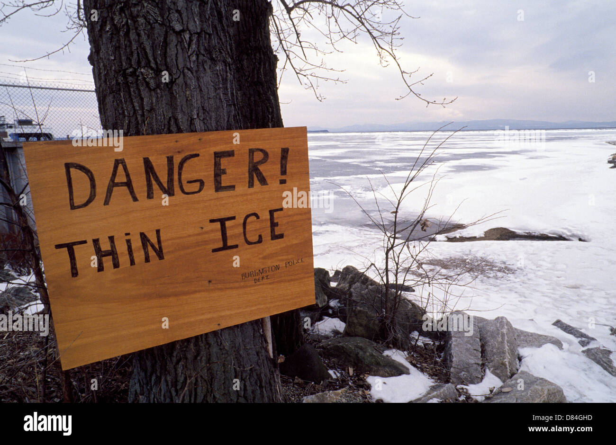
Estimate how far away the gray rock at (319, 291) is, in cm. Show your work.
Endpoints: (317, 277), (318, 307)
True size ≈ 33.9 cm
Apparent size = √((318 − 317)² + (307 − 277)²) = 30 px
Focal length ≈ 360 px
Distance from the camera = focal length × true size / apparent size = 360 × 33.9 / 30 = 406.8 cm
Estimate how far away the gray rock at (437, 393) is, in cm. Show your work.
Endpoints: (410, 400), (458, 399)
True size ≈ 36.3 cm
Apparent size = √((458 − 410)² + (400 − 399)²) = 48 px
Distance from the camera = focal length × true size / apparent size = 360 × 36.3 / 48 = 272.2 cm
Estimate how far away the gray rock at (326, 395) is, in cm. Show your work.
Endpoints: (302, 400), (341, 395)
True size ≈ 27.8 cm
Apparent size = √((341 − 302)² + (400 − 395)²) = 39 px
Distance from the camera = focal length × true size / apparent size = 360 × 27.8 / 39 = 256.6 cm
